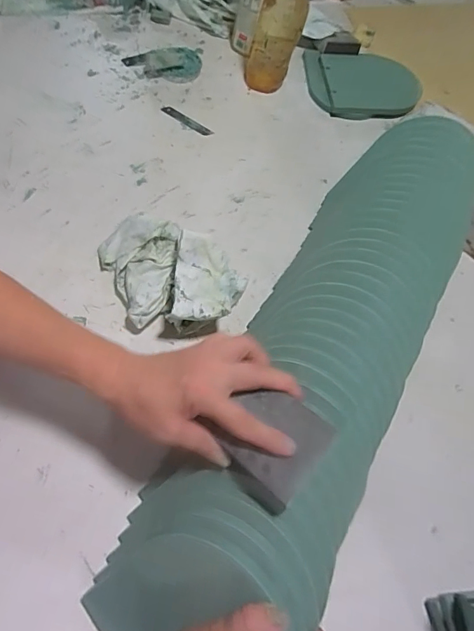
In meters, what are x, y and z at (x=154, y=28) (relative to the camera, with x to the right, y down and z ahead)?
(-0.166, -0.583, 0.765)

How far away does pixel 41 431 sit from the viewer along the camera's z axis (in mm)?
447

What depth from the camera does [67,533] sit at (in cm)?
42.2

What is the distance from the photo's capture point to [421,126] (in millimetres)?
576

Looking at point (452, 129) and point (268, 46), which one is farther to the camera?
point (268, 46)

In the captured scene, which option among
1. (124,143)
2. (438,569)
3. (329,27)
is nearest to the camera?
(438,569)

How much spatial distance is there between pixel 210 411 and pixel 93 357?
10.8 cm

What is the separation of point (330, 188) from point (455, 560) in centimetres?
49.4

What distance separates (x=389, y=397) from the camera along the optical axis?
42.9 cm

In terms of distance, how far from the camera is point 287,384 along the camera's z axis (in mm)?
366

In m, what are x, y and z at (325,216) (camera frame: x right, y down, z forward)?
(0.121, -0.146, 0.609)

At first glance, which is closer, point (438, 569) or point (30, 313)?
point (30, 313)

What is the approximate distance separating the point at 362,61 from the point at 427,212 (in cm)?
46.0

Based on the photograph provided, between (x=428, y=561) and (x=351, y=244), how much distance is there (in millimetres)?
345

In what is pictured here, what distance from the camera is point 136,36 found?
74.3cm

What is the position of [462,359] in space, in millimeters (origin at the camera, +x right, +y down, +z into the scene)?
(285, 51, 604)

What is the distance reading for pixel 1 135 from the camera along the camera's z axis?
58.4cm

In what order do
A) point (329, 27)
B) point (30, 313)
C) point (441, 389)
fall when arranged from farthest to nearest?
point (329, 27), point (441, 389), point (30, 313)

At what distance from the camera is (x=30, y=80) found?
650mm

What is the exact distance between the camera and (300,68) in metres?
0.786

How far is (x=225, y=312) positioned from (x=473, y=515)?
0.348 m

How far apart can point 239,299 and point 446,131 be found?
34.8cm

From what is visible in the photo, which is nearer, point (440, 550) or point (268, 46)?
point (440, 550)
